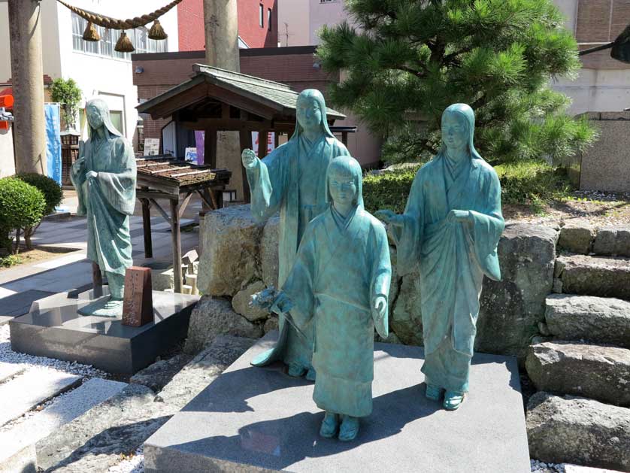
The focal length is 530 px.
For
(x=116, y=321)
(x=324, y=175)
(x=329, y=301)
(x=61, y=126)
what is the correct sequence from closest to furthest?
(x=329, y=301), (x=324, y=175), (x=116, y=321), (x=61, y=126)

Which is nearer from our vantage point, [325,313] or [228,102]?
[325,313]

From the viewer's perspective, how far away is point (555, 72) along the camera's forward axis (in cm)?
579

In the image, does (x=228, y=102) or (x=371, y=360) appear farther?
(x=228, y=102)

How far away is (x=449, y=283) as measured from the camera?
3.47 metres

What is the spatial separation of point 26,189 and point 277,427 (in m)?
8.37

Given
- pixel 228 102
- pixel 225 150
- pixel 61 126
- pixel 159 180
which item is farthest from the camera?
pixel 61 126

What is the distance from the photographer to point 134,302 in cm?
549

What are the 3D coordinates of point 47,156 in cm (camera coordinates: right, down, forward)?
(-741, -223, 1470)

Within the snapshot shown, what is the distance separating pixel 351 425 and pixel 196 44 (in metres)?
25.5

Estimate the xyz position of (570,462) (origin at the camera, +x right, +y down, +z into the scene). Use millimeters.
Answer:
(1731, 1530, 3586)

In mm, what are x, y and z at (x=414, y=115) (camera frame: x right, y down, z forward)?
(1178, -1432, 6273)

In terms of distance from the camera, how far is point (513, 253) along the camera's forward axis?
4535mm

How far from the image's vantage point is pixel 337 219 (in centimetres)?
302

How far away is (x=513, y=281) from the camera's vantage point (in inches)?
179

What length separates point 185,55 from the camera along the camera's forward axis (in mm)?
16641

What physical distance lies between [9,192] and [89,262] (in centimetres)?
184

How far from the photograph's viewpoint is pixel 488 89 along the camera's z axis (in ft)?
17.6

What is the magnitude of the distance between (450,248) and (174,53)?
51.3ft

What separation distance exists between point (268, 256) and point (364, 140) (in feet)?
38.9

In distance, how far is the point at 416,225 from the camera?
3.46 metres

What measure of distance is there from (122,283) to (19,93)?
8.50 m

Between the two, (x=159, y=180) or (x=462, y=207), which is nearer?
(x=462, y=207)
